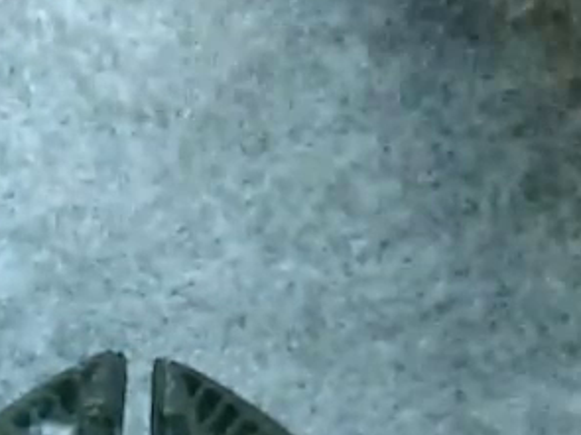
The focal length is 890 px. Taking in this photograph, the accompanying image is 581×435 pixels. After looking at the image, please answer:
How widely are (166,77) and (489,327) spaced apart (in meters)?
0.064

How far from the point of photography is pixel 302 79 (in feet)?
0.464

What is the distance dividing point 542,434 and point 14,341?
82mm

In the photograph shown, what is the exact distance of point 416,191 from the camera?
0.143 m

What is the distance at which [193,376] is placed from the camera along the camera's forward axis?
11.7cm

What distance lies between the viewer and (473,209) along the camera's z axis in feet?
0.473

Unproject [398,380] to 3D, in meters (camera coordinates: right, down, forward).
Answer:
(0.016, 0.025, 0.139)

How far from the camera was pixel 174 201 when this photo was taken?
0.135 m

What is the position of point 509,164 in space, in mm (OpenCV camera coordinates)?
(35, -8, 146)

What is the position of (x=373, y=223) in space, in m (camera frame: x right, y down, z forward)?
(0.013, 0.001, 0.141)

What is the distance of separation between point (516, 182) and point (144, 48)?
63 millimetres

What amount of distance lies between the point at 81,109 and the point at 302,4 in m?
0.039

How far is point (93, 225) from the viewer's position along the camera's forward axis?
0.132 m

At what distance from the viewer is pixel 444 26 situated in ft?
0.482

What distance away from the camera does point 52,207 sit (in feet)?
0.431

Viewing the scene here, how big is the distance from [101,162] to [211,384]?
0.130ft

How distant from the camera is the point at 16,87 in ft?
0.435

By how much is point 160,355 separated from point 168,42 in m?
0.049
